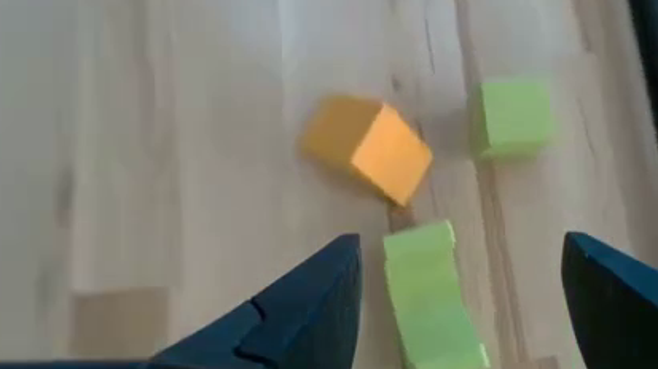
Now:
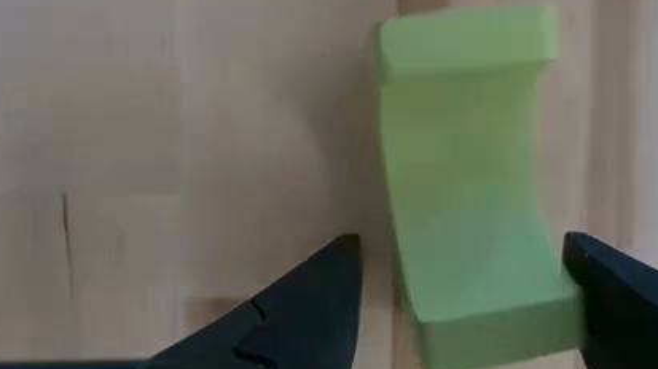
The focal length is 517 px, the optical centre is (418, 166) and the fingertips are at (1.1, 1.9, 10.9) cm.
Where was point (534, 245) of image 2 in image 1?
[464, 325]
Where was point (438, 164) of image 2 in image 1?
[415, 294]
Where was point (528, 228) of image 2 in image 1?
[461, 319]
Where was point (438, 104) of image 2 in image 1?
[411, 268]
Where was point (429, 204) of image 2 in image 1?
[412, 312]
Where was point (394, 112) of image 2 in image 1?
[392, 273]
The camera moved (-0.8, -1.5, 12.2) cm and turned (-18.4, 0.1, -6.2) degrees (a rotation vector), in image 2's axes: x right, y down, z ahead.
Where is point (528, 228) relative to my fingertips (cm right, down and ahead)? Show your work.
Match in image 1: (461, 319)
Lens distortion: small
Without the rotation = (461, 319) rotated by (18.4, -0.1, 6.2) degrees = (451, 153)
Parallax in x = 451 - 528 = -77 px
Pixels from centre = 451 - 418 = 33 px
Depth = (focal length * move right - pixels from centre * move ahead) / parallax = (517 * (-0.8) - 33 * 12.2) / (-77) = (-413.6 - 402.6) / (-77) = -816.2 / (-77) = 10.6 cm
Right of the camera = (x - centre x) * depth / focal length = (528 - 418) * 10.6 / 517 = 2.3 cm
Down from the camera = (y - centre y) * depth / focal length = (228 - 166) * 10.6 / 517 = 1.3 cm
From the fingertips = (right, down, depth) - fingertips = (2.3, 1.3, 10.6) - (1.1, 1.9, 10.9) = (1.2, -0.6, -0.3) cm
Is that point where the fingertips would close? yes
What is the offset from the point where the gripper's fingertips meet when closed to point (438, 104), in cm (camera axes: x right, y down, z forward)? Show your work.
Match in image 1: (411, 268)
Lens distortion: small
Without the rotation = (411, 268) rotated by (18.4, -0.1, 6.2) degrees = (408, 99)
Parallax in x = 408 - 438 = -30 px
Pixels from centre = 408 - 418 = -10 px
Depth = (focal length * move right - pixels from centre * move ahead) / parallax = (517 * (-0.8) - (-10) * 12.2) / (-30) = (-413.6 - (-122)) / (-30) = -291.6 / (-30) = 9.7 cm
Right of the camera = (x - centre x) * depth / focal length = (438 - 418) * 9.7 / 517 = 0.4 cm
Down from the camera = (y - centre y) * depth / focal length = (104 - 166) * 9.7 / 517 = -1.2 cm
From the fingertips = (right, down, depth) - fingertips = (0.4, -1.2, 9.7) - (1.1, 1.9, 10.9) = (-0.7, -3.1, -1.2) cm
Is that point where the fingertips would close? no
